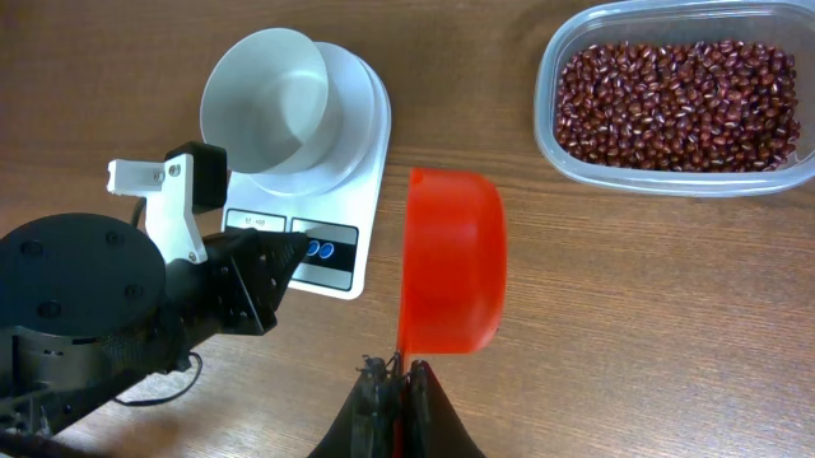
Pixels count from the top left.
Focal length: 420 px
Judging from the image, the orange plastic measuring scoop seen at (453, 258) is about 45 mm long.
A gripper closing on the orange plastic measuring scoop seen at (453, 258) needs an opening of about 24 mm.
Of the scale seen at (318, 201) and the orange plastic measuring scoop seen at (453, 258), the camera is closer to the orange plastic measuring scoop.
